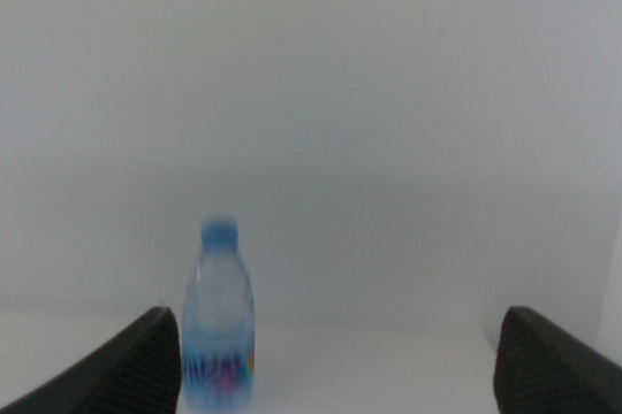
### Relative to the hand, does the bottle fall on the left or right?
left

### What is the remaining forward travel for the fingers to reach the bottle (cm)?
28.5

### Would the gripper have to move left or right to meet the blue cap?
left

